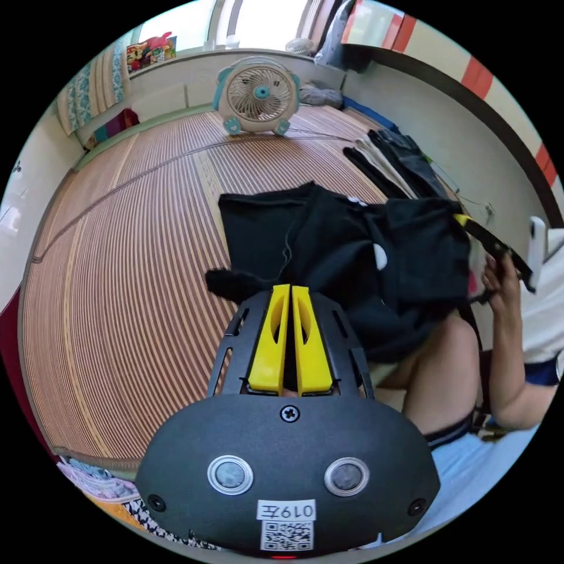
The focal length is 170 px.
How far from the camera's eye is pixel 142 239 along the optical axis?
225mm

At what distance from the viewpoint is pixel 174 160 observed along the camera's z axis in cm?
31.5

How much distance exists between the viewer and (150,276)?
20.7 cm

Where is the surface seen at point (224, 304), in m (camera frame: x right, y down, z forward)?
(-0.081, 0.023, 0.213)

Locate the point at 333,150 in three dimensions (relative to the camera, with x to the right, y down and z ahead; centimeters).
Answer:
(16.4, -46.2, 43.1)

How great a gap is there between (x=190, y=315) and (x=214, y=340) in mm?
48

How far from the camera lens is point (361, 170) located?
40.5 centimetres

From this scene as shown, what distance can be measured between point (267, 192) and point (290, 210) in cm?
6.3

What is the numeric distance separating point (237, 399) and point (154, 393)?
0.22m

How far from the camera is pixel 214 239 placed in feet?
0.80

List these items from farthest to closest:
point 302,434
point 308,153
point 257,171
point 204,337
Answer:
point 308,153 > point 257,171 > point 204,337 > point 302,434

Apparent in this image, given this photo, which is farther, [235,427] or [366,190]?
[366,190]

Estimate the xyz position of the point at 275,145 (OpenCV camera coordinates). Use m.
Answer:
(-0.029, -0.418, 0.385)

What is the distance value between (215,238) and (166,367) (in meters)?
0.20

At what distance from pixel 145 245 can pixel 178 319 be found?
0.15 meters

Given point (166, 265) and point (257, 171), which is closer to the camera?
point (166, 265)

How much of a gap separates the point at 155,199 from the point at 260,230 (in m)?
0.26

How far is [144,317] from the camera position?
187 mm

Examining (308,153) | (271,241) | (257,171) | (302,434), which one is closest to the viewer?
(302,434)

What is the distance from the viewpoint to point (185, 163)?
0.31m

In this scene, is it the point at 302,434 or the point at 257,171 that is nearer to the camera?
the point at 302,434

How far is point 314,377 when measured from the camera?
64 millimetres

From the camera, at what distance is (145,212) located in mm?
247
